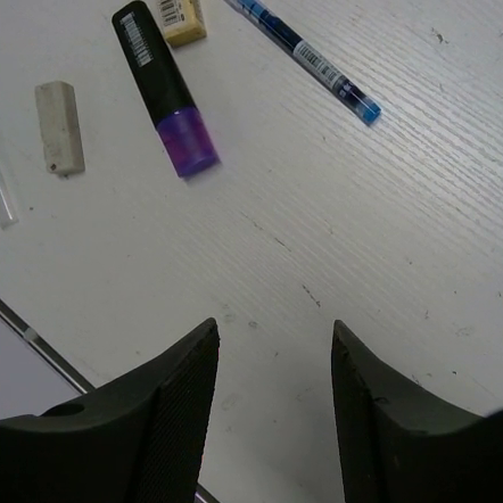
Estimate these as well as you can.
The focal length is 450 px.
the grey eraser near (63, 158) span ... 5.6 cm
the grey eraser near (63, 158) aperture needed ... 2.3 cm
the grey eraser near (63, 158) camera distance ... 27.5 cm
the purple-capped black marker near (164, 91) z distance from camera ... 25.3 cm
